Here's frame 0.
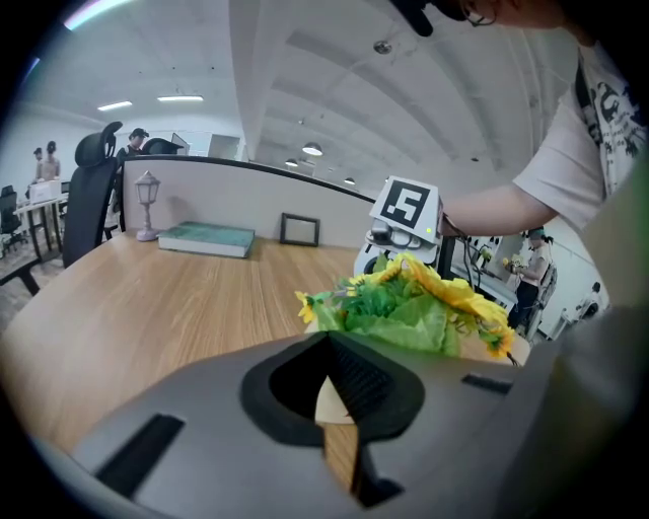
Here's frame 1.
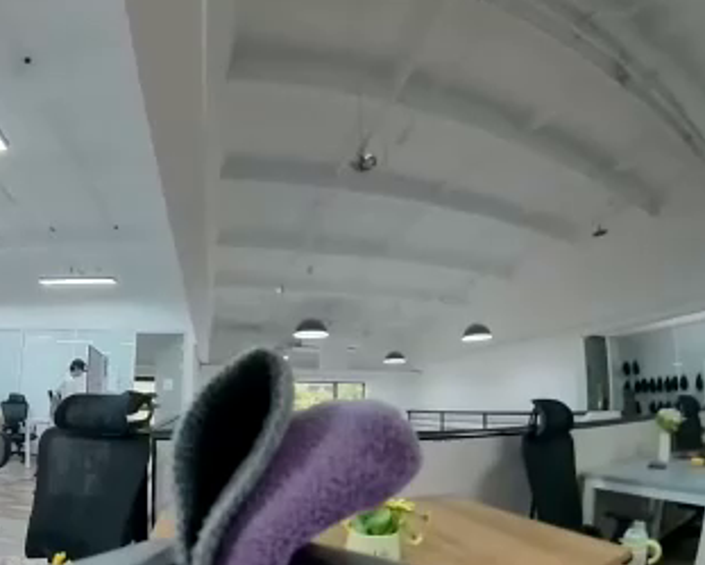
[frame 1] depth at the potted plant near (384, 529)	68 centimetres
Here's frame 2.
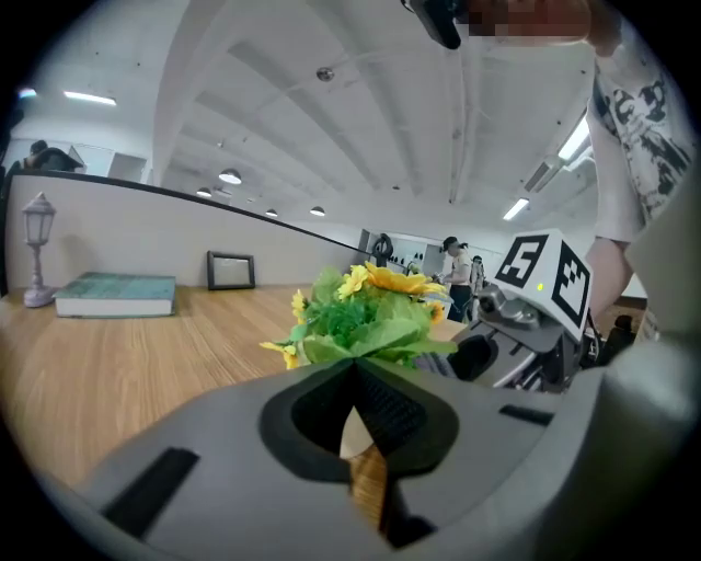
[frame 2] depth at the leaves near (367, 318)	13 centimetres
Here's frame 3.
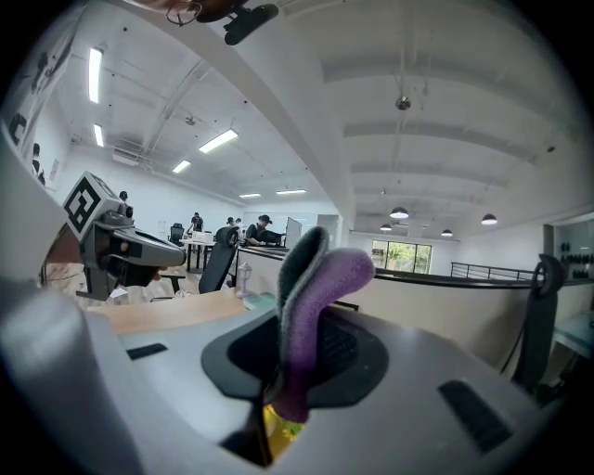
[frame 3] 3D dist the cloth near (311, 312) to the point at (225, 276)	95 centimetres
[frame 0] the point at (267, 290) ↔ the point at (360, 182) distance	680 centimetres
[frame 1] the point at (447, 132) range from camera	351 centimetres
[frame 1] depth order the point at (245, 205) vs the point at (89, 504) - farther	the point at (245, 205)
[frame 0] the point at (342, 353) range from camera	9 centimetres
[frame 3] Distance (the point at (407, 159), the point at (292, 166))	330 centimetres
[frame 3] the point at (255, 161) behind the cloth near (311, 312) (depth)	397 centimetres
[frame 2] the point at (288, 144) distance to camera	332 centimetres
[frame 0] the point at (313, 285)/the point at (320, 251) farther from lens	the point at (320, 251)
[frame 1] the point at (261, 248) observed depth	496 centimetres
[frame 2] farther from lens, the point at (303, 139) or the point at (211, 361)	the point at (303, 139)
